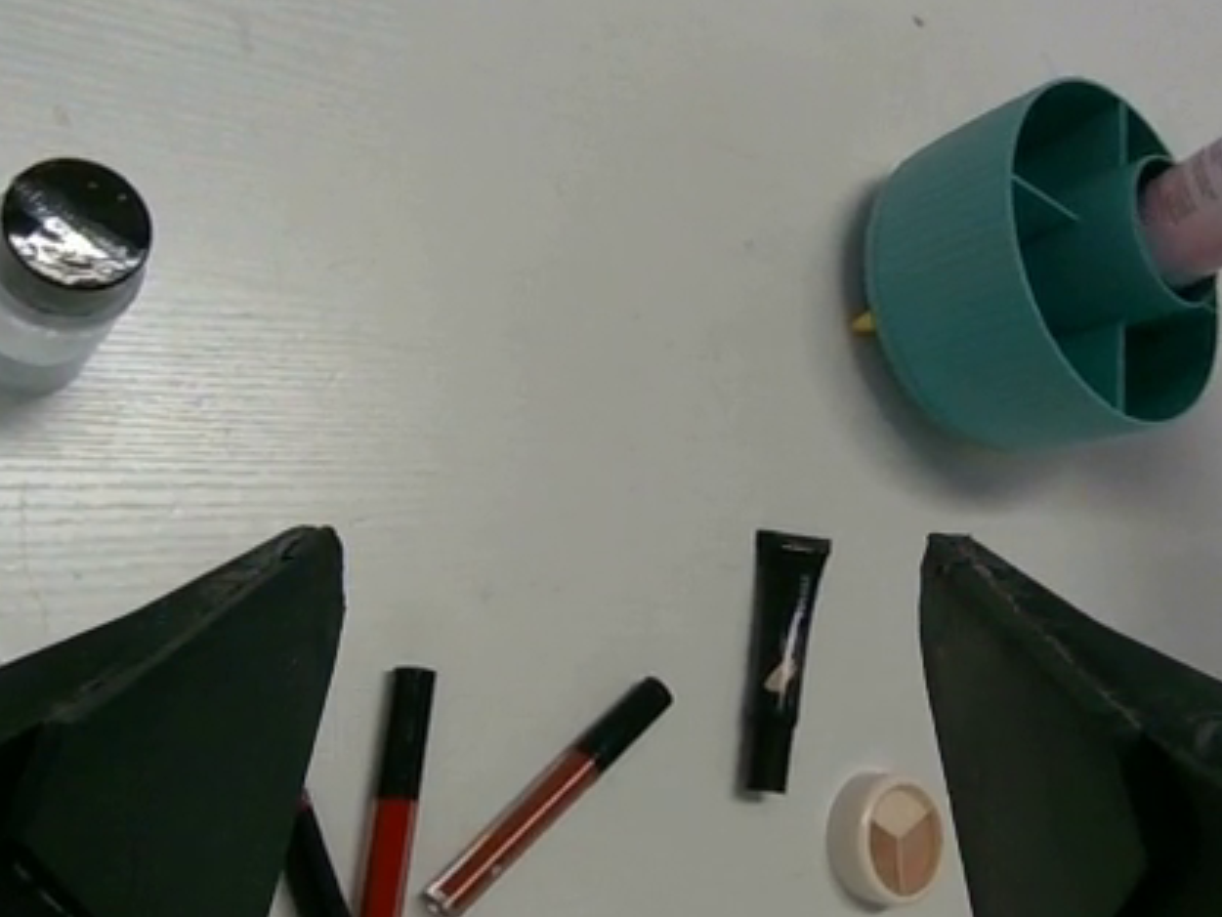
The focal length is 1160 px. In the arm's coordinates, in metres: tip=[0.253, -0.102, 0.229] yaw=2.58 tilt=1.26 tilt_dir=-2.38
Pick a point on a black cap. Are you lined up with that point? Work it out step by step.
Black cap: at (613, 733)
Spot straight below the gripper: (171, 662)
Error right in the picture ≈ 0.141 m
Error up in the picture ≈ -0.016 m
Picture right, in the arm's axes = (cos(yaw), sin(yaw)) = (cos(2.58), sin(2.58)) = (-0.846, 0.533)
Picture up, in the arm's axes = (-sin(yaw), cos(yaw)) = (-0.533, -0.846)
Move = error right × picture right + error up × picture up = 0.141 × (-0.846, 0.533) + (-0.016) × (-0.533, -0.846) = (-0.111, 0.089) m
New position = tip + move = (0.253, -0.102) + (-0.111, 0.089) = (0.142, -0.013) m
Length of the move = √((-0.111)² + 0.089²) = 0.142 m
Lined up (within 0.02 m)? 0.142 ≥ 0.02, so no
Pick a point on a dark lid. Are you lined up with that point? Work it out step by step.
Dark lid: at (74, 235)
Spot straight below the gripper: (171, 662)
Error right in the picture ≈ -0.052 m
Error up in the picture ≈ 0.078 m
Picture right, in the arm's axes = (cos(yaw), sin(yaw)) = (cos(2.58), sin(2.58)) = (-0.846, 0.533)
Picture up, in the arm's axes = (-sin(yaw), cos(yaw)) = (-0.533, -0.846)
Move = error right × picture right + error up × picture up = -0.052 × (-0.846, 0.533) + 0.078 × (-0.533, -0.846) = (0.002, -0.094) m
New position = tip + move = (0.253, -0.102) + (0.002, -0.094) = (0.255, -0.196) m
Length of the move = √(0.002² + (-0.094)²) = 0.094 m
Lined up (within 0.02 m)? 0.094 ≥ 0.02, so no
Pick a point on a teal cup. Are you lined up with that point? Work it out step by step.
Teal cup: at (1030, 323)
Spot straight below the gripper: (171, 662)
Error right in the picture ≈ 0.266 m
Error up in the picture ≈ 0.132 m
Picture right, in the arm's axes = (cos(yaw), sin(yaw)) = (cos(2.58), sin(2.58)) = (-0.846, 0.533)
Picture up, in the arm's axes = (-sin(yaw), cos(yaw)) = (-0.533, -0.846)
Move = error right × picture right + error up × picture up = 0.266 × (-0.846, 0.533) + 0.132 × (-0.533, -0.846) = (-0.295, 0.030) m
New position = tip + move = (0.253, -0.102) + (-0.295, 0.030) = (-0.042, -0.072) m
Length of the move = √((-0.295)² + 0.030²) = 0.297 m
Lined up (within 0.02 m)? 0.297 ≥ 0.02, so no
